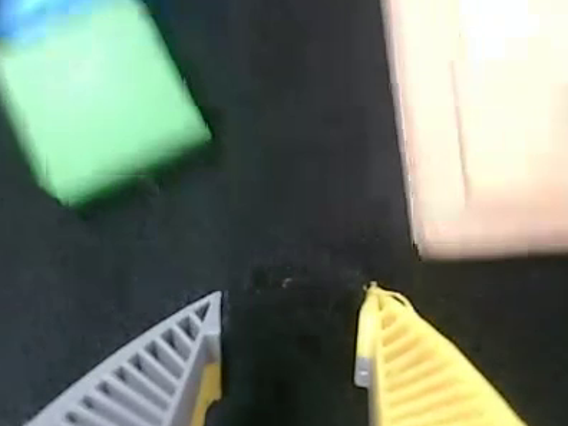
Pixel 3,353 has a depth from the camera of 0.141m.
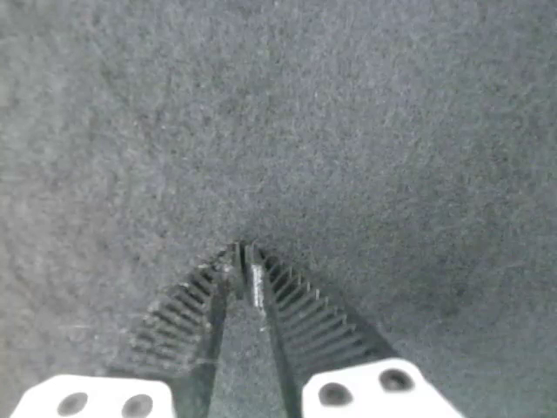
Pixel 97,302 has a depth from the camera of 0.124m.
